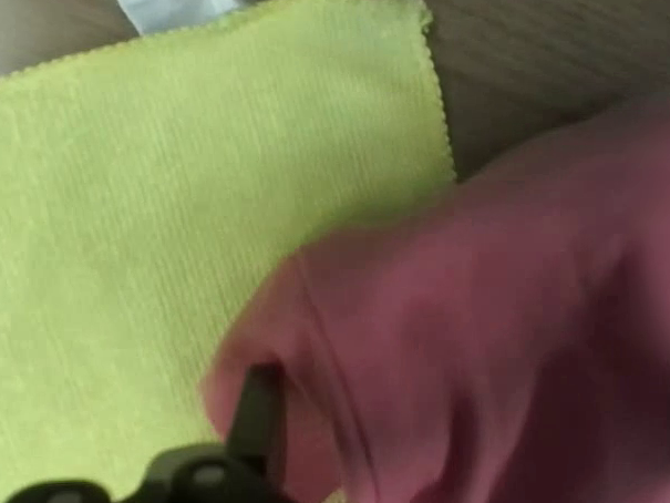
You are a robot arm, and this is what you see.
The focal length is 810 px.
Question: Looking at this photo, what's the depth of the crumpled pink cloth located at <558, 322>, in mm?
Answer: 162 mm

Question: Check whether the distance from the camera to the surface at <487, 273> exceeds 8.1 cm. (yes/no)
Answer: Yes

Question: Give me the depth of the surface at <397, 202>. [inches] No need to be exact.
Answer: 8 in

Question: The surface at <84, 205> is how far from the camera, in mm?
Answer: 186 mm

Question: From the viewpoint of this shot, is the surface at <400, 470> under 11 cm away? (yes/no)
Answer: No

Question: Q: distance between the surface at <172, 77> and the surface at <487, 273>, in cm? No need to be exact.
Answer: 8 cm

